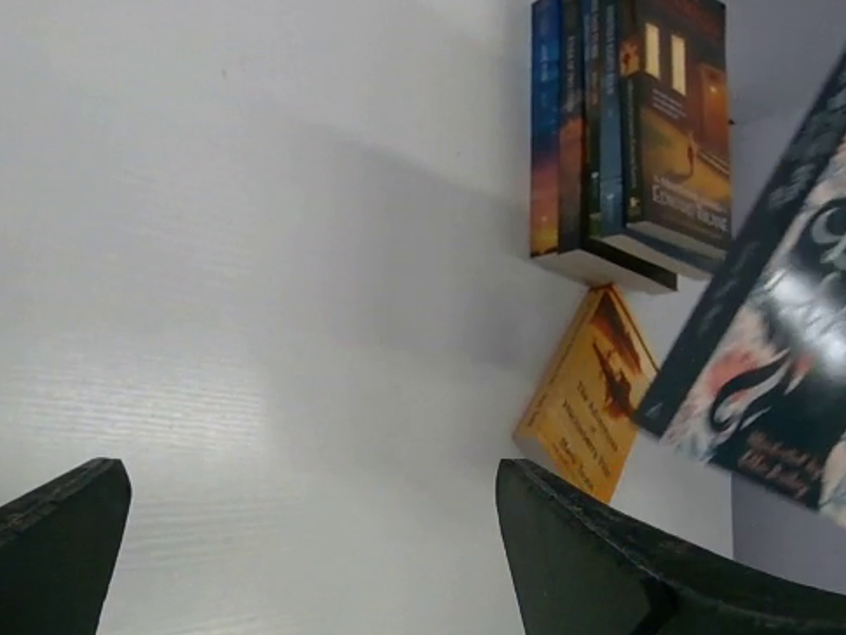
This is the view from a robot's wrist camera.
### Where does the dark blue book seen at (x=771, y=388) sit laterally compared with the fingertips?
19.5 cm to the right

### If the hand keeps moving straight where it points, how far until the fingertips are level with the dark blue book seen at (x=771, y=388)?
About 10.6 cm

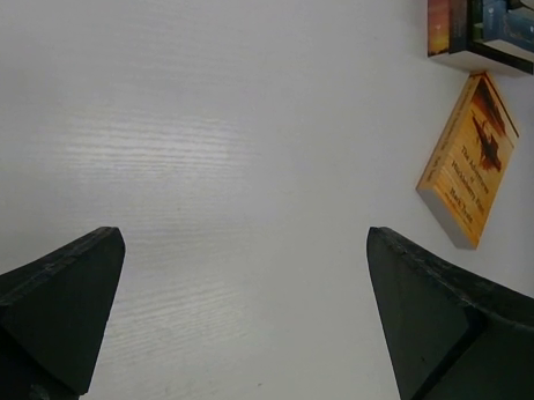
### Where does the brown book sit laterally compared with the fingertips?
21.9 cm to the right

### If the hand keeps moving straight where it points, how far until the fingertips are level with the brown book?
About 22.7 cm

